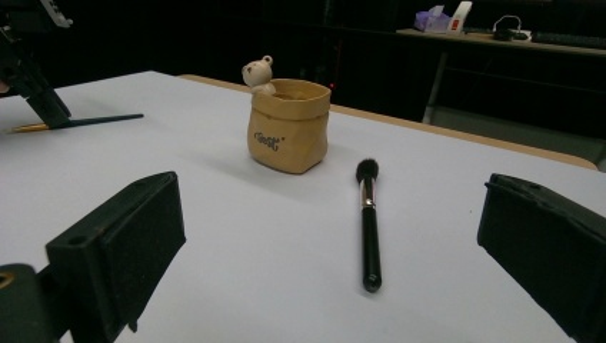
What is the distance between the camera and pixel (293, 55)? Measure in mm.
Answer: around 1586 mm
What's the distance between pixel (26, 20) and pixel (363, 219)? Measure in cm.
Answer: around 39.4 cm
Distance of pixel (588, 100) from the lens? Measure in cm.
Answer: around 125.9 cm
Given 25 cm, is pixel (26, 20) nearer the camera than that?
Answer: no
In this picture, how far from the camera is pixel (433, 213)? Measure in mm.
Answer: around 265 mm
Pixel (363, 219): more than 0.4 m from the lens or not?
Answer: no
